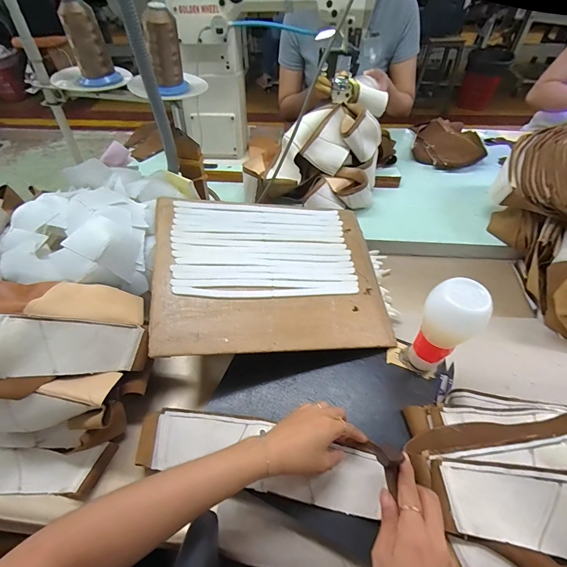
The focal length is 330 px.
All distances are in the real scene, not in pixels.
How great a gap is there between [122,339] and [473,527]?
1.610 feet

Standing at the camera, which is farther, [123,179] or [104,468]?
[123,179]

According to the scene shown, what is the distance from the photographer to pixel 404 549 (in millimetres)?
289

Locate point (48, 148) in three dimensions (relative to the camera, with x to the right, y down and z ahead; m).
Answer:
(-0.727, -0.416, 1.002)

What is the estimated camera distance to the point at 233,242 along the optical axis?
55.7cm

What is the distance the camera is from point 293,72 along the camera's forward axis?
102.7 centimetres

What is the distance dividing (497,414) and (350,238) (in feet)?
1.16

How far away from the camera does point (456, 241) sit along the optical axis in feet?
2.37

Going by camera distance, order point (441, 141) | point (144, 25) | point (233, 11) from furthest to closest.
point (441, 141)
point (233, 11)
point (144, 25)

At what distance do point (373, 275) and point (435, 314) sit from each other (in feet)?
0.63

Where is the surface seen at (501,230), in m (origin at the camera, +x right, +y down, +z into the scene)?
(0.443, -0.106, 0.692)

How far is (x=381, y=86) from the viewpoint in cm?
84.7

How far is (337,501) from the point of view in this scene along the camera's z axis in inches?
16.09

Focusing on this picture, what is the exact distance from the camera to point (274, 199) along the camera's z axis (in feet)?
2.55

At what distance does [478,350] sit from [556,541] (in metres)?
0.27

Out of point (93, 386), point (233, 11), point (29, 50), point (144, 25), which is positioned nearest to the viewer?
point (93, 386)

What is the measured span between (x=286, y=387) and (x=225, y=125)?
25.53 inches

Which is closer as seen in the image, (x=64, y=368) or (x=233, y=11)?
(x=64, y=368)

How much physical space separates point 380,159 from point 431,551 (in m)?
0.76

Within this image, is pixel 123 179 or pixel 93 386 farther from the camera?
pixel 123 179

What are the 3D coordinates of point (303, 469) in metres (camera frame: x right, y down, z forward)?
(0.022, 0.210, 0.373)

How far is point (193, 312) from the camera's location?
18.79 inches

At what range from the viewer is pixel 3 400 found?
1.311 feet
